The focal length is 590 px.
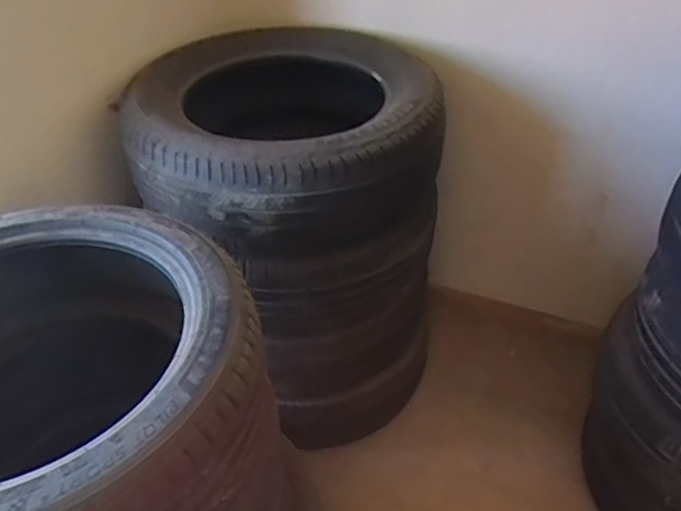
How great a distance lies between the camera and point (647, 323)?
1210 millimetres

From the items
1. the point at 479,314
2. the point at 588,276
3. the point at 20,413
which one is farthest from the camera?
the point at 479,314

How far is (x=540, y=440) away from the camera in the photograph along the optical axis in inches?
66.92

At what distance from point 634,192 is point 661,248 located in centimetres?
30.0

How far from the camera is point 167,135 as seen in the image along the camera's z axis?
3.700ft

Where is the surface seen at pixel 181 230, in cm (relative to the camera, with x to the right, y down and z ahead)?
(-25.4, -4.1, 94.4)

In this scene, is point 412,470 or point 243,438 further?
point 412,470

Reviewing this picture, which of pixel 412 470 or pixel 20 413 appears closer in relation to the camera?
pixel 20 413

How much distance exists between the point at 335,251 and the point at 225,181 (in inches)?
10.90

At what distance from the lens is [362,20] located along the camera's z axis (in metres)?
1.647

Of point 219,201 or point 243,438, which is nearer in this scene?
point 243,438

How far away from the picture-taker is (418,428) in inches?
66.22

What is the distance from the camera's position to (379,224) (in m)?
1.212

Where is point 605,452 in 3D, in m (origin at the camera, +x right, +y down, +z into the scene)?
(0.603, 0.447, 1.339)

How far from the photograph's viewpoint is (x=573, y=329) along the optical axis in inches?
71.72

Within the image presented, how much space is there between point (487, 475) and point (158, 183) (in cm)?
116.1

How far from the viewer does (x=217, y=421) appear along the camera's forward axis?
0.694 meters

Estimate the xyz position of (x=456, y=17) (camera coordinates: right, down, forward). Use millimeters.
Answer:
(289, -594, 1471)

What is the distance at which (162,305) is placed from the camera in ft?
3.554

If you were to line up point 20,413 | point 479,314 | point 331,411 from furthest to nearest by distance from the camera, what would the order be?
point 479,314 > point 331,411 > point 20,413

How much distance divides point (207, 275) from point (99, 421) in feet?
1.516

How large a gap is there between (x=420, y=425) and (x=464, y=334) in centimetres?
34.7

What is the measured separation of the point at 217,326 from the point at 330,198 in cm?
40.3
